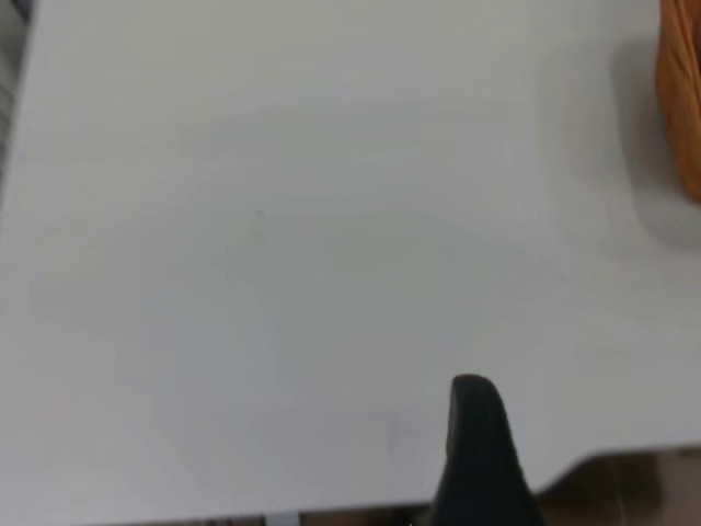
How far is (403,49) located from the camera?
1.903 feet

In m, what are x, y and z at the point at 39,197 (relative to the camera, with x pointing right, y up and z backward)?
(-0.251, 0.058, -0.535)

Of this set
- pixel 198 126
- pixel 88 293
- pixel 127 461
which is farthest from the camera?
pixel 198 126

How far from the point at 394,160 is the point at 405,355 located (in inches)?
6.36

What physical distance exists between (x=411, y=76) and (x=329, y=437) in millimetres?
307

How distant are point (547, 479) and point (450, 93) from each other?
1.027 ft

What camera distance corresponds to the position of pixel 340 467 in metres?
0.46

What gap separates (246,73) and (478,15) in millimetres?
208

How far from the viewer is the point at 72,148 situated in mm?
550

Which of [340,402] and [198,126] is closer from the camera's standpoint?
[340,402]

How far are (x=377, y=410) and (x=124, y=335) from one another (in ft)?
0.63

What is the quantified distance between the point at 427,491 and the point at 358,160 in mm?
470

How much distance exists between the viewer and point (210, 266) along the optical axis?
512mm

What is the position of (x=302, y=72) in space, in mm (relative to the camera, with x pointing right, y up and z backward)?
(-47, 169, -573)

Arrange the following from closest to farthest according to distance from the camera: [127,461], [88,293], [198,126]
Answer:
[127,461]
[88,293]
[198,126]

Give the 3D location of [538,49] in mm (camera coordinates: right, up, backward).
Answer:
(154, 189, -578)

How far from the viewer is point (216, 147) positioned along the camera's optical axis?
54.9 cm

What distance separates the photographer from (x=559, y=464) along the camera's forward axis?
458 millimetres

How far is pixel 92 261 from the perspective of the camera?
0.52m

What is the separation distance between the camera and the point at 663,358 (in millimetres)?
483

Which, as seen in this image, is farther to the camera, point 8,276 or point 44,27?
point 44,27

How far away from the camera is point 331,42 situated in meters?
0.58

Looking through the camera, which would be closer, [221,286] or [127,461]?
[127,461]
